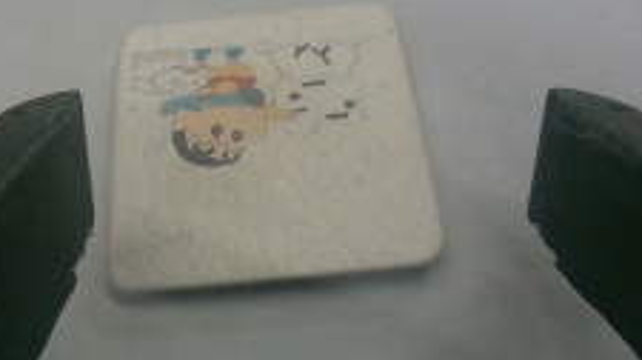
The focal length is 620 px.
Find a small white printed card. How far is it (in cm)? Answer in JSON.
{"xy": [275, 178], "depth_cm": 11.2}
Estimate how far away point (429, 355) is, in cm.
10.1
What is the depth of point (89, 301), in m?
0.11
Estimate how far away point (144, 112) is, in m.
0.12
